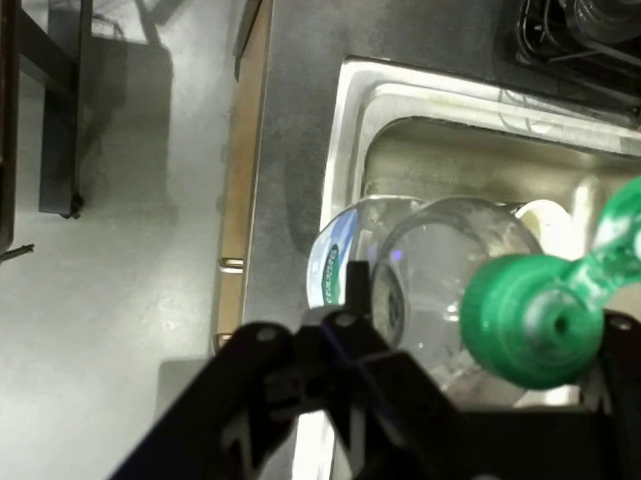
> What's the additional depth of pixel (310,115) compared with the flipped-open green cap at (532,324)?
Close to 0.316 m.
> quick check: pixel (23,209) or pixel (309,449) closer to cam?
Pixel (309,449) sits closer.
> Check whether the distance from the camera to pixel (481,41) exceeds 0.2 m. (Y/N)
Y
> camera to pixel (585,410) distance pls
0.092 m.
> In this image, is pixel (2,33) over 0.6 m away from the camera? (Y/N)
N
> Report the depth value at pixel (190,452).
Roughly 0.083 m from the viewpoint.
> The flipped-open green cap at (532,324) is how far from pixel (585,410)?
Straight line: 0.019 m.
